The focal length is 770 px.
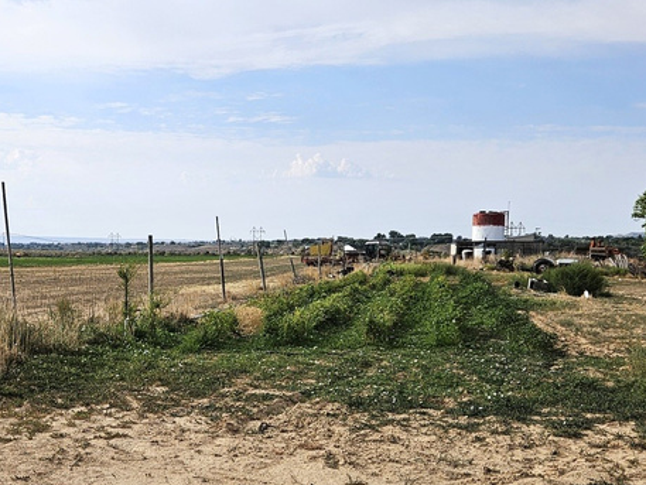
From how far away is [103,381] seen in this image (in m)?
11.2

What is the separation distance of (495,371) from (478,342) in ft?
11.9

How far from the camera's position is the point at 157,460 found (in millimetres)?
7434

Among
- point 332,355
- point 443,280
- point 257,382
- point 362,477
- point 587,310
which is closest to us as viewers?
point 362,477

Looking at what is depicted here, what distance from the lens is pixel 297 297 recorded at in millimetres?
25940

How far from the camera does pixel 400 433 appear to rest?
896cm

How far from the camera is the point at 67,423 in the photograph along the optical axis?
28.3 feet

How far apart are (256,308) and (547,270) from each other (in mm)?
24077

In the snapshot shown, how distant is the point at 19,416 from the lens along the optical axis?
8750 millimetres

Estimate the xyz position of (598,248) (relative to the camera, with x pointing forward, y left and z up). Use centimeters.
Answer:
(6202, -1978, -74)

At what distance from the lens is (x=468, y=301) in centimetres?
2269

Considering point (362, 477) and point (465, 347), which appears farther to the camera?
point (465, 347)

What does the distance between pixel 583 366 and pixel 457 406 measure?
4.21 m

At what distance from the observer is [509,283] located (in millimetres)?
38002

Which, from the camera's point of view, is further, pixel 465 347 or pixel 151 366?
pixel 465 347

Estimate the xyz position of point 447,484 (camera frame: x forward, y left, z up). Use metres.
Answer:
(7.12, -1.10, -2.20)

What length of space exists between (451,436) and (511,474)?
1.46m

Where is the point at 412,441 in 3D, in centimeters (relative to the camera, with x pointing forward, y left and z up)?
(858, -94, -219)

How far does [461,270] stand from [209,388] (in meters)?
33.0

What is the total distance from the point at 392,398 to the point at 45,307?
17738 millimetres

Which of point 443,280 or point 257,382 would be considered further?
point 443,280

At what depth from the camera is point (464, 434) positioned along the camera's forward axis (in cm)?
896

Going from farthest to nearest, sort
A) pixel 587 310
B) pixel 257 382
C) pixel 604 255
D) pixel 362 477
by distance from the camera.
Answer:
1. pixel 604 255
2. pixel 587 310
3. pixel 257 382
4. pixel 362 477
